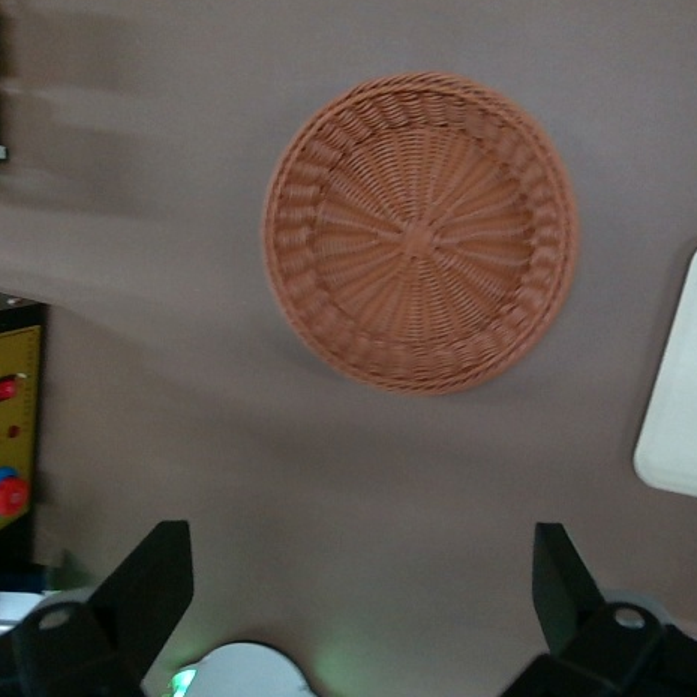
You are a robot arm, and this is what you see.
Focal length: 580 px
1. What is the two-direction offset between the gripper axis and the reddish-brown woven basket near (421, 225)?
right: 2.6 centimeters, then up: 10.0 centimeters
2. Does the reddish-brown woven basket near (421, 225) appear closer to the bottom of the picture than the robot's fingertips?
no
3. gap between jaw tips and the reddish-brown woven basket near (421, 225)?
roughly 45.0 centimeters
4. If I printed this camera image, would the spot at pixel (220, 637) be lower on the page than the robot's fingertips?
yes
